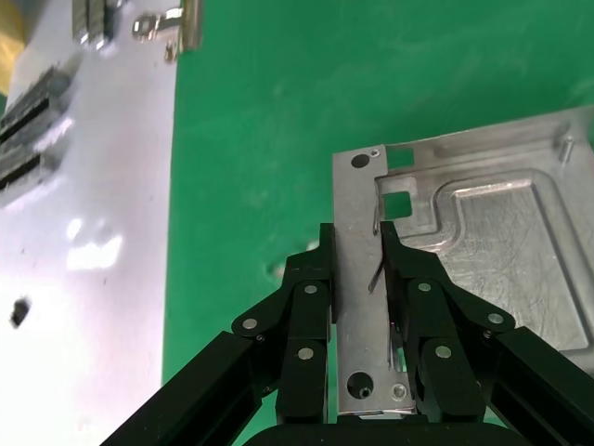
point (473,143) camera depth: 169 millimeters.
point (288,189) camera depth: 230 millimeters.
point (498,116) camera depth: 180 millimeters.
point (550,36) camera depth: 178 millimeters.
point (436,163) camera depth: 177 millimeters.
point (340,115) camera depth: 228 millimeters.
